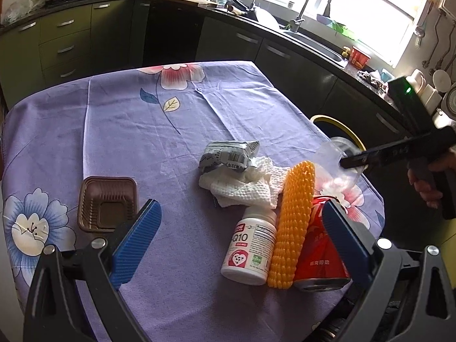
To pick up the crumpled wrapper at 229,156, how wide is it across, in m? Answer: 0.038 metres.
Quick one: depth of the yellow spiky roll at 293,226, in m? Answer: 0.182 metres.
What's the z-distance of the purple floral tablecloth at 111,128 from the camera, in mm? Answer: 273 millimetres.
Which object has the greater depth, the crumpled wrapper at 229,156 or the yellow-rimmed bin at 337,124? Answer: The yellow-rimmed bin.
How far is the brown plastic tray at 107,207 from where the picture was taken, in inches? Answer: 7.5 inches.
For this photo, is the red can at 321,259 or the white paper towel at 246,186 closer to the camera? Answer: The red can.
